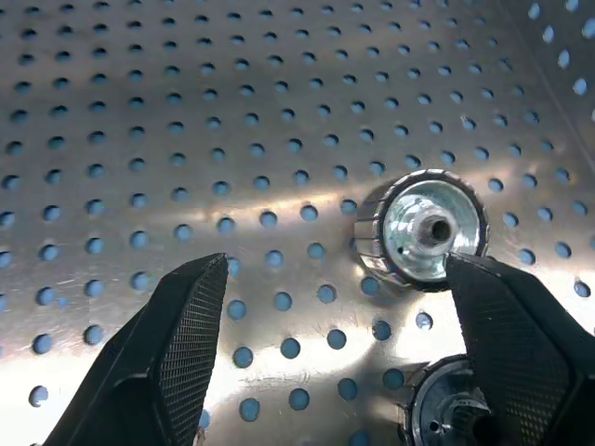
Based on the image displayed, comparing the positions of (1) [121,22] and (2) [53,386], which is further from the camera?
(1) [121,22]

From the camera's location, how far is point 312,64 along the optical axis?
206mm

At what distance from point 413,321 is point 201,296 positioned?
0.350 ft

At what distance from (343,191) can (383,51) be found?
9.6 cm

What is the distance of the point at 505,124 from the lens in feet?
0.662

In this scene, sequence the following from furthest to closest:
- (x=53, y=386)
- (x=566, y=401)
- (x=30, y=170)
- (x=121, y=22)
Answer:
(x=121, y=22) > (x=30, y=170) > (x=53, y=386) > (x=566, y=401)

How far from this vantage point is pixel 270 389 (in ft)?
0.468

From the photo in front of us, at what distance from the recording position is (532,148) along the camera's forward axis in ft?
0.647

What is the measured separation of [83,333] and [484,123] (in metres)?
0.220

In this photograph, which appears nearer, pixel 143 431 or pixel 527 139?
pixel 143 431

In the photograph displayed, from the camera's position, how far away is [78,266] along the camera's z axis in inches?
6.10

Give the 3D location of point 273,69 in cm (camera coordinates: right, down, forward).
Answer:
(-1.0, -8.4, 20.3)

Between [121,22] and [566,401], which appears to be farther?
[121,22]

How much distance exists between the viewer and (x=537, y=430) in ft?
0.211

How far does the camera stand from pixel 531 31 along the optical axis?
225mm

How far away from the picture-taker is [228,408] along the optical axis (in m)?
0.139

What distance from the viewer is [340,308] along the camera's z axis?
0.157m

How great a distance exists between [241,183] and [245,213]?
16 mm

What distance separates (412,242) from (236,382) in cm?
8.6

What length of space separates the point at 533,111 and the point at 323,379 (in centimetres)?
18.7

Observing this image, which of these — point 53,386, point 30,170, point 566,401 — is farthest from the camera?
point 30,170

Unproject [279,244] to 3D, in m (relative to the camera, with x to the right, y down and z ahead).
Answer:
(-0.005, 0.010, 0.165)

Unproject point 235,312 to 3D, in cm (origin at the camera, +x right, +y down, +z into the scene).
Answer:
(-2.3, 3.8, 15.3)
